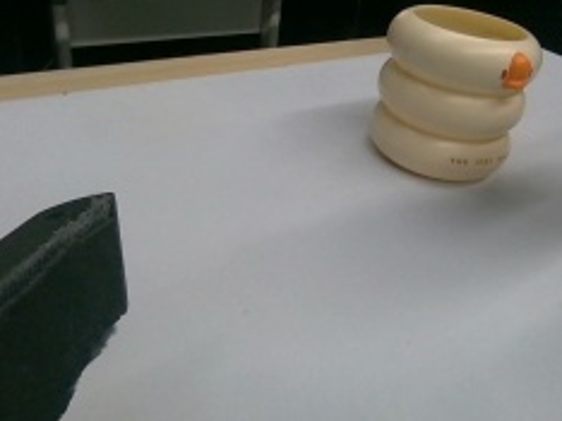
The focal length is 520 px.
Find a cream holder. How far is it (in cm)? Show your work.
Position in the image: (459, 68)
Opposite edges: (380, 76), (522, 111)
Span in the image = sqrt((522 - 380)^2 + (111 - 76)^2) = 146 px
True span: about 9.6 cm
Depth = focal length * true span / span in the image = 520 * 9.6 / 146 = 34.2 cm
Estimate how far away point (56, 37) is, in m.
1.488
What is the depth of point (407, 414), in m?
0.204
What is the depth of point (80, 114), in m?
0.365
